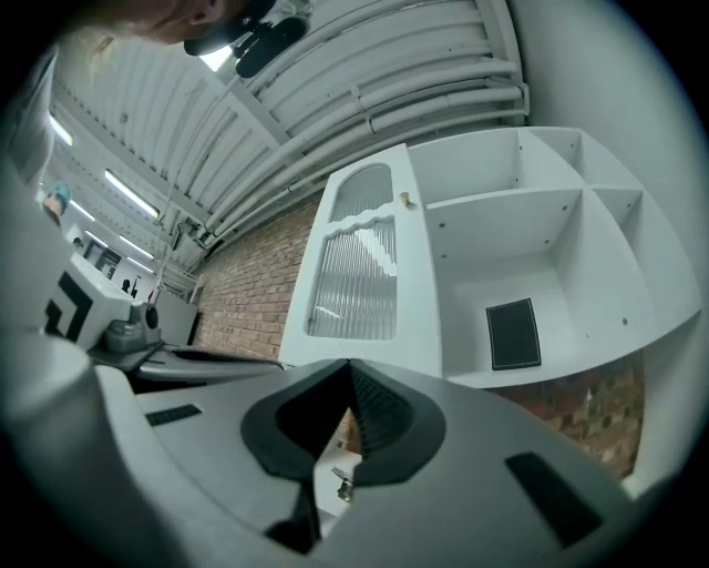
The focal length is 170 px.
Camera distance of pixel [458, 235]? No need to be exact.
0.36 m
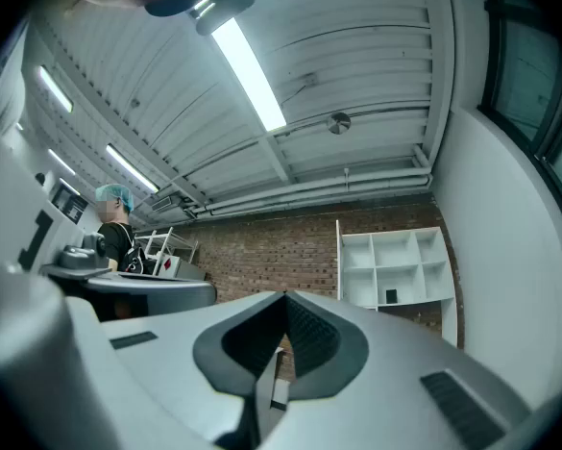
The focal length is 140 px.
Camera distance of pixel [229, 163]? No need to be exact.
2.05 m
